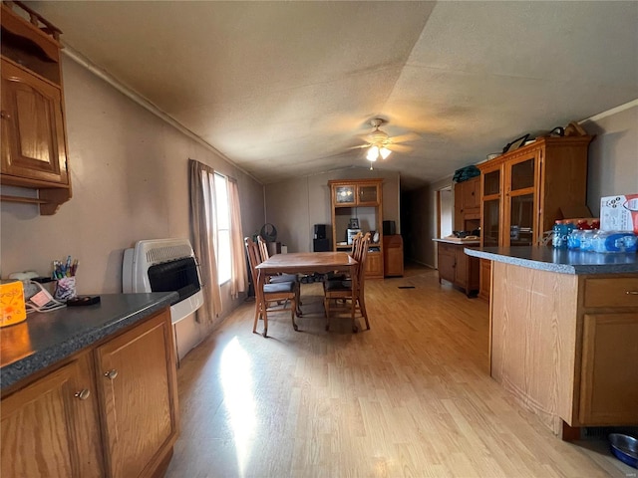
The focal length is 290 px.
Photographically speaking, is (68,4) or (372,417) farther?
(372,417)

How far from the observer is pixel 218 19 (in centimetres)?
135

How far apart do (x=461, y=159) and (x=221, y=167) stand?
144 inches

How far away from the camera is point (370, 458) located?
1.38m

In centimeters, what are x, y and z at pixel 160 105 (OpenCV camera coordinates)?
(-120, -102, 216)

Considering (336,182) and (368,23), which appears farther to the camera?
(336,182)

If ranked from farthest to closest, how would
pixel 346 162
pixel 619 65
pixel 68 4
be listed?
1. pixel 346 162
2. pixel 619 65
3. pixel 68 4

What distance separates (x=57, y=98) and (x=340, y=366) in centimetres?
231

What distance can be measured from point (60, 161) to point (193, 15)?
86 cm

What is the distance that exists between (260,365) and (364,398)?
0.90 meters

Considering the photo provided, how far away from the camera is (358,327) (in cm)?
311

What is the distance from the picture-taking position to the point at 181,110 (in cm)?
226

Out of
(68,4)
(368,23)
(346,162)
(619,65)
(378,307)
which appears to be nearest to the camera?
(68,4)

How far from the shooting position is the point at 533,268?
1.56m

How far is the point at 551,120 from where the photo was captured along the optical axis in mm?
2814

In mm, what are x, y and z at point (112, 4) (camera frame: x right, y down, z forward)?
(-852, -967, 1177)

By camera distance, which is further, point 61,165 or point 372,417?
point 372,417

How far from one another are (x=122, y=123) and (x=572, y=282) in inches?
107

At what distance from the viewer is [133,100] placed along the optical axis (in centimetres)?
195

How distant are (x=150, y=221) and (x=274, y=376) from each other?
1.49 m

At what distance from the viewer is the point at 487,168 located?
3756 millimetres

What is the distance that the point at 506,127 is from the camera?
3.11 metres

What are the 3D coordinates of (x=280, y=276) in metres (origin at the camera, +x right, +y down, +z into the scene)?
(-0.52, 0.51, 3.86)
